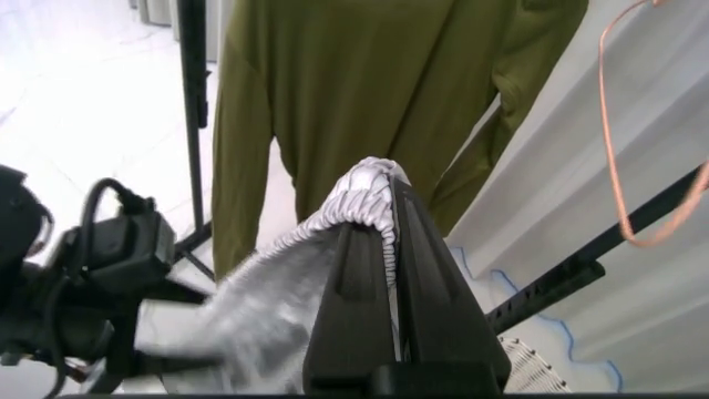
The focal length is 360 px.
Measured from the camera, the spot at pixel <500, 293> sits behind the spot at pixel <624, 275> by 26.4 centimeters.
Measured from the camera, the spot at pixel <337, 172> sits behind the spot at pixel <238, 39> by 15.6 centimeters.
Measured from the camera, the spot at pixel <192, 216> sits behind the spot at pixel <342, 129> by 62.5 centimeters.
